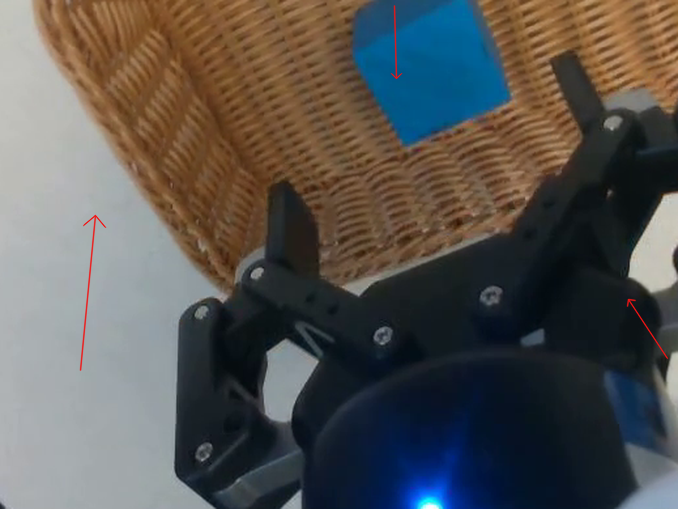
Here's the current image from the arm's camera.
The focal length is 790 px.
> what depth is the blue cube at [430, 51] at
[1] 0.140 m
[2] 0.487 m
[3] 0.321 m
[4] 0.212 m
3
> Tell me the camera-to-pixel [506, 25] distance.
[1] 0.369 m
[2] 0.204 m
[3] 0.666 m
1
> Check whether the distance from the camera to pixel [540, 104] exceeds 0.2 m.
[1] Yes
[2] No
1
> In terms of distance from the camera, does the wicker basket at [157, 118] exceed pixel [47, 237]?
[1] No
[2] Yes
1
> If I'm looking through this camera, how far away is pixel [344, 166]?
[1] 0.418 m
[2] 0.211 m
1
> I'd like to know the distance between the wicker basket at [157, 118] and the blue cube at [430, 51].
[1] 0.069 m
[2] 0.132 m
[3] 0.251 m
2
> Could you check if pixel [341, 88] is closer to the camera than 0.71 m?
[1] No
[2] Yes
2
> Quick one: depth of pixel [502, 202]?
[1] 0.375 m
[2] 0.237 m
1
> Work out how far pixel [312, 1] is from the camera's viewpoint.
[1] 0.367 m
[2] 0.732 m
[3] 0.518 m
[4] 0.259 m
1
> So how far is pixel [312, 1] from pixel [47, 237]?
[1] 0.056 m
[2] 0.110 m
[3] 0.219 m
3
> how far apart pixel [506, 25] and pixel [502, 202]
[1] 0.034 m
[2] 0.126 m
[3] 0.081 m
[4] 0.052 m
3
